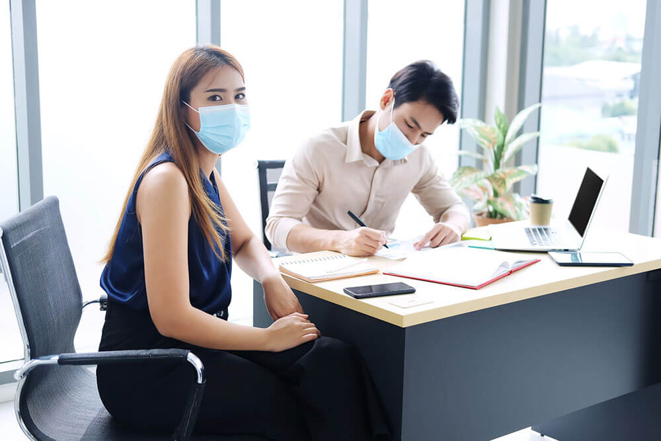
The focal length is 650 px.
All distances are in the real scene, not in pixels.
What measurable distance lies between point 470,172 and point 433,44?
3.36 feet

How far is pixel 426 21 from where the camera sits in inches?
165

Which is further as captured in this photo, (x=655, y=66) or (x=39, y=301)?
(x=655, y=66)

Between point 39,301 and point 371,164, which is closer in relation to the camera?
point 39,301

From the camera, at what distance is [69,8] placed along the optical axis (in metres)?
2.76

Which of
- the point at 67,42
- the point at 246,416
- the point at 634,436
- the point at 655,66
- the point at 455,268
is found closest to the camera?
the point at 246,416

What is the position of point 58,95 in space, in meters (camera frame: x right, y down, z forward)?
(-1.17, -0.54, 2.78)

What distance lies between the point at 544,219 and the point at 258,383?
122 centimetres

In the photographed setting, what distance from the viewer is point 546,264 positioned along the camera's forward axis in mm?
1753

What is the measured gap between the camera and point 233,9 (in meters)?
3.33

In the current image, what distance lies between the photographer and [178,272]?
137 cm

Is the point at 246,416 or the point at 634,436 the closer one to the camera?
the point at 246,416

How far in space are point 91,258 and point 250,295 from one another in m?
0.88

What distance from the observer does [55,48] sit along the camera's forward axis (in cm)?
274

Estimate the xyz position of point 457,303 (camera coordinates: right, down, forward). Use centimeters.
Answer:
(28, 18, 140)

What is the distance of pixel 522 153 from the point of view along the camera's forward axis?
422cm

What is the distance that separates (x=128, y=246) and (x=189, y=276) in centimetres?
15

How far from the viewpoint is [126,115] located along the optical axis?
3.00m

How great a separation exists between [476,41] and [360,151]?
239 centimetres

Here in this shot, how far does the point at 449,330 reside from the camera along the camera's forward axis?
145cm

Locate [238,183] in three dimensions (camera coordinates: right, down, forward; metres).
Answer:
(-0.50, -0.20, 3.53)

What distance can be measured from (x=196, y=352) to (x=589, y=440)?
5.14 feet

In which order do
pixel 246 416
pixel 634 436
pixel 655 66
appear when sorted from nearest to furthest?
pixel 246 416
pixel 634 436
pixel 655 66
